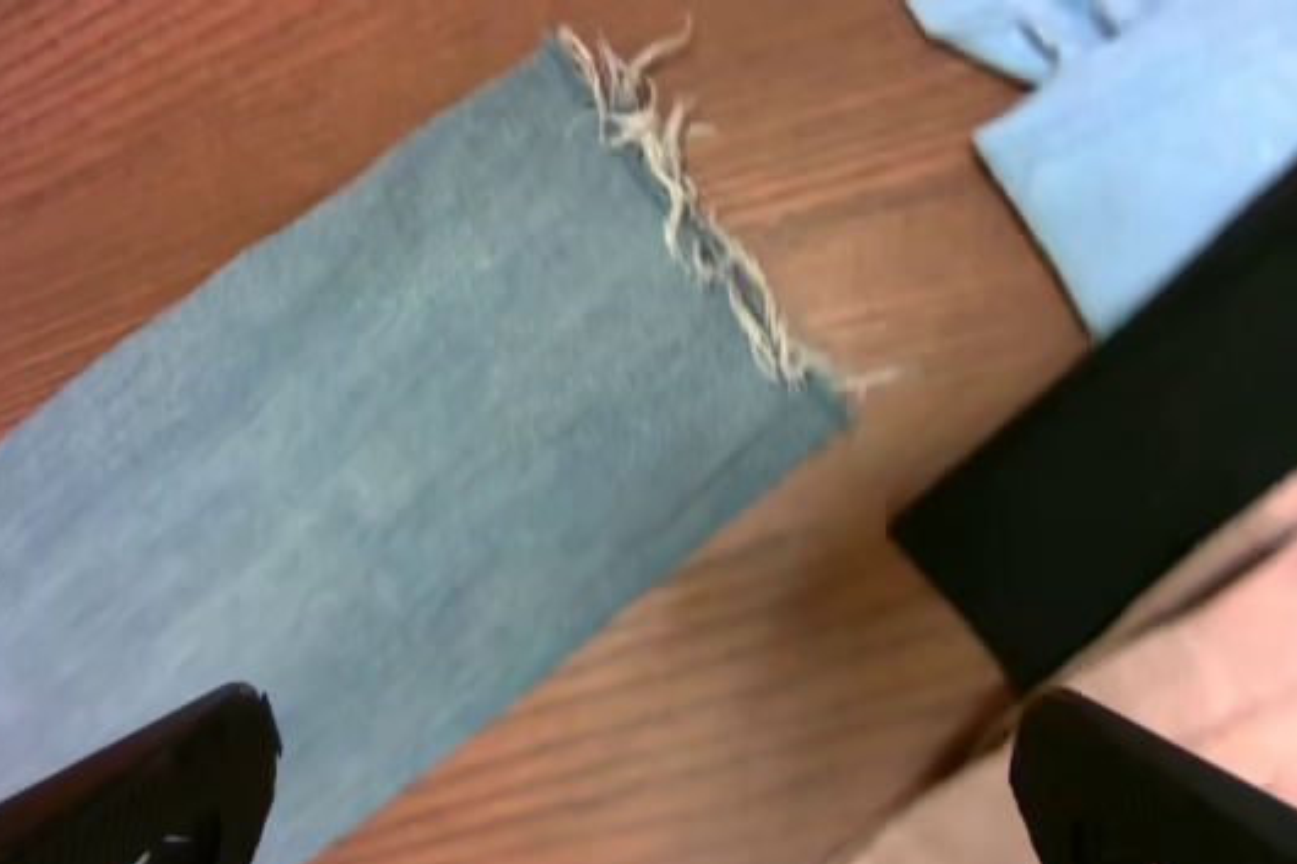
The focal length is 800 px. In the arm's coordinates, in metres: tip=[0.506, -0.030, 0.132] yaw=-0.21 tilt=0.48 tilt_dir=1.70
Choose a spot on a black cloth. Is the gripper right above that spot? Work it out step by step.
Black cloth: pixel (1190, 466)
Going straight down, the gripper lands at: (727, 568)
Error right in the picture ≈ 0.116 m
Error up in the picture ≈ 0.031 m
Picture right, in the arm's axes = (cos(yaw), sin(yaw)) = (cos(-0.21), sin(-0.21)) = (0.978, -0.208)
Picture up, in the arm's axes = (-sin(yaw), cos(yaw)) = (0.208, 0.978)
Move = error right × picture right + error up × picture up = 0.116 × (0.978, -0.208) + 0.031 × (0.208, 0.978) = (0.120, 0.006) m
New position = tip + move = (0.506, -0.030) + (0.120, 0.006) = (0.626, -0.024) m
Distance to move = √(0.120² + 0.006²) = 0.120 m
Lined up (within 0.02 m)? 0.120 ≥ 0.02, so no
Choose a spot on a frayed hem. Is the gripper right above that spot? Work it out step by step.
Frayed hem: pixel (701, 223)
Going straight down, the gripper lands at: (727, 568)
Error right in the picture ≈ -0.008 m
Error up in the picture ≈ 0.101 m
Picture right, in the arm's axes = (cos(yaw), sin(yaw)) = (cos(-0.21), sin(-0.21)) = (0.978, -0.208)
Picture up, in the arm's axes = (-sin(yaw), cos(yaw)) = (0.208, 0.978)
Move = error right × picture right + error up × picture up = -0.008 × (0.978, -0.208) + 0.101 × (0.208, 0.978) = (0.013, 0.100) m
New position = tip + move = (0.506, -0.030) + (0.013, 0.100) = (0.519, 0.070) m
Distance to move = √(0.013² + 0.100²) = 0.101 m
Lined up (within 0.02 m)? 0.101 ≥ 0.02, so no
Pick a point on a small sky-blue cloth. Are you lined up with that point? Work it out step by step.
Small sky-blue cloth: pixel (1202, 123)
Going straight down, the gripper lands at: (727, 568)
Error right in the picture ≈ 0.116 m
Error up in the picture ≈ 0.114 m
Picture right, in the arm's axes = (cos(yaw), sin(yaw)) = (cos(-0.21), sin(-0.21)) = (0.978, -0.208)
Picture up, in the arm's axes = (-sin(yaw), cos(yaw)) = (0.208, 0.978)
Move = error right × picture right + error up × picture up = 0.116 × (0.978, -0.208) + 0.114 × (0.208, 0.978) = (0.137, 0.087) m
New position = tip + move = (0.506, -0.030) + (0.137, 0.087) = (0.643, 0.057) m
Distance to move = √(0.137² + 0.087²) = 0.162 m
Lined up (within 0.02 m)? 0.162 ≥ 0.02, so no
